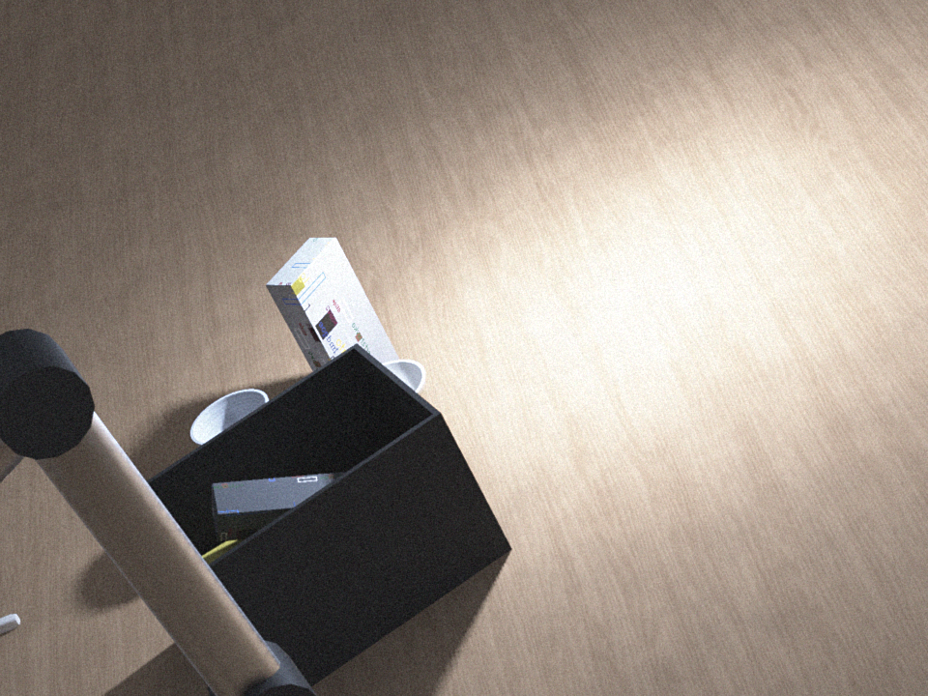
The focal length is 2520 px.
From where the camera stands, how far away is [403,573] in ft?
7.726

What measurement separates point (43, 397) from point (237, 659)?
0.295 m

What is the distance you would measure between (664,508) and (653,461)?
0.080m

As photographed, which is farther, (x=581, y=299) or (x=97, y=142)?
(x=97, y=142)

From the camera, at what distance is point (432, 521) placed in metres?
2.350

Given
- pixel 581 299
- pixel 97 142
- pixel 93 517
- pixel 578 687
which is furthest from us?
pixel 97 142

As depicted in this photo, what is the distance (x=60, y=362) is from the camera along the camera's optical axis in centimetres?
186.9

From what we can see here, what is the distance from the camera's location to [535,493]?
2458 mm

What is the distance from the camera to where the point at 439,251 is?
2937 mm

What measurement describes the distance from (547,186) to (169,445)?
0.538m

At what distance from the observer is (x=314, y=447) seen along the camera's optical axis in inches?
98.25

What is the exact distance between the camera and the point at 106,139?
11.873 feet

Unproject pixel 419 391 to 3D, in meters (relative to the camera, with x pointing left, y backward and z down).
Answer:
(0.047, -2.644, 0.046)

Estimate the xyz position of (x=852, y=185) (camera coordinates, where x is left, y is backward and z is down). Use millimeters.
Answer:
(-413, -2680, -173)

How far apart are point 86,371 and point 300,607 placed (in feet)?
2.717

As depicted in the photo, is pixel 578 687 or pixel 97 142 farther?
pixel 97 142

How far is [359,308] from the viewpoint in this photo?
8.929 ft
